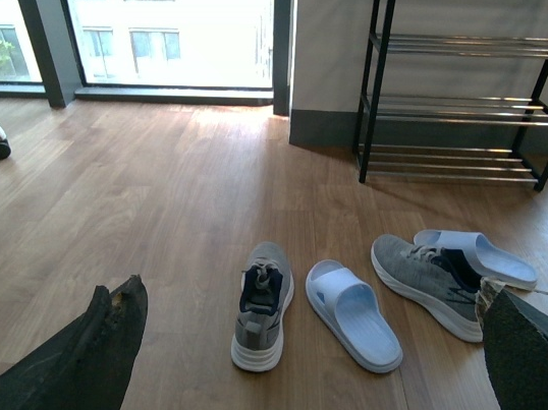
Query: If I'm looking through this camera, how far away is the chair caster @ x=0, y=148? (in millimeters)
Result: 1249 millimeters.
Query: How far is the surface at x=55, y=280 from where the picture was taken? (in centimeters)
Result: 80.0 centimeters.
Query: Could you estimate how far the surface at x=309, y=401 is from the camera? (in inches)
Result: 23.9 inches.
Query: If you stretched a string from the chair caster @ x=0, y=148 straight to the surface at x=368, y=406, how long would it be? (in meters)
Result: 1.278 meters.
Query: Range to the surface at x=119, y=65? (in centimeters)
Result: 184.2 centimeters.
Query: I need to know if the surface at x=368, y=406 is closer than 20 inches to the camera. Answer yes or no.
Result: No.
